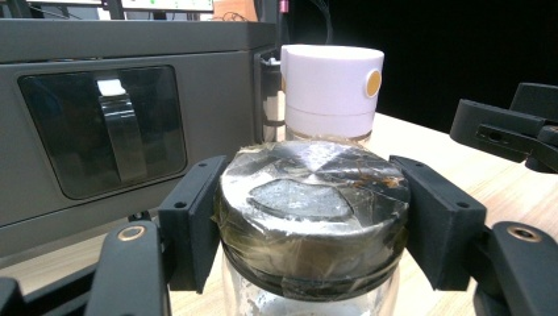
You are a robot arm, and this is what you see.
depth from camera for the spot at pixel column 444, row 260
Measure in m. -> about 0.073m
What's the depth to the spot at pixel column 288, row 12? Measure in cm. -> about 142.0cm
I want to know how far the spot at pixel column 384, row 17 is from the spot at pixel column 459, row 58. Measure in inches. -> about 16.4in
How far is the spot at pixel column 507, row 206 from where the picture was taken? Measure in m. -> about 0.244m
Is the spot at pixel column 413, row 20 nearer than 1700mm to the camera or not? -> yes
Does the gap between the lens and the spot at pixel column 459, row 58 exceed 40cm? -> yes
